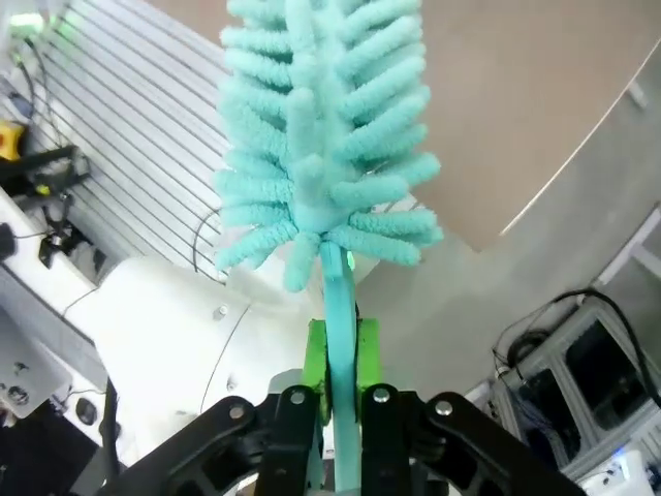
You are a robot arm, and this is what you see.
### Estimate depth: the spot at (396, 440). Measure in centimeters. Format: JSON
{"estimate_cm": 8.1}

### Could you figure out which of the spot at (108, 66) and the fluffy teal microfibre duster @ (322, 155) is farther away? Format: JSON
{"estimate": "spot at (108, 66)"}

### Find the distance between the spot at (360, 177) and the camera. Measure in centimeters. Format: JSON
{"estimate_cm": 10.7}

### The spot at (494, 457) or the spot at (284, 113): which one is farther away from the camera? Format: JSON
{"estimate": "spot at (284, 113)"}

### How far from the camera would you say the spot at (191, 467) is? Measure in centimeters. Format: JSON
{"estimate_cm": 7.7}

